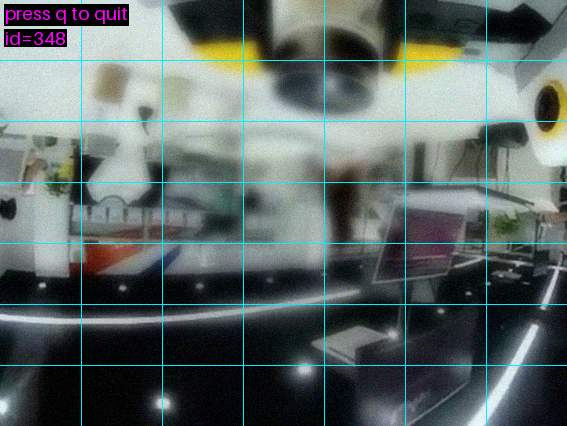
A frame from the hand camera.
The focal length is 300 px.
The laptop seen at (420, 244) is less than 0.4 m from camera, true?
No.
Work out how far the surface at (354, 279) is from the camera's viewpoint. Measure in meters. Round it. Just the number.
5.8
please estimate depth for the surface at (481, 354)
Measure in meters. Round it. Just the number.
3.0
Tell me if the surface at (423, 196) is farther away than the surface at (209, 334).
No.
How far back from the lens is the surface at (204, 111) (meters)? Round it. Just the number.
0.5
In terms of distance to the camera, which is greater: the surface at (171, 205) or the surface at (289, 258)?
surface at (289, 258)
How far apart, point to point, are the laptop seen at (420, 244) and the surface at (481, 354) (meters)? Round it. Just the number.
3.7
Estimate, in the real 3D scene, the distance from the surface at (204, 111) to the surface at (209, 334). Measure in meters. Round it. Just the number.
4.0
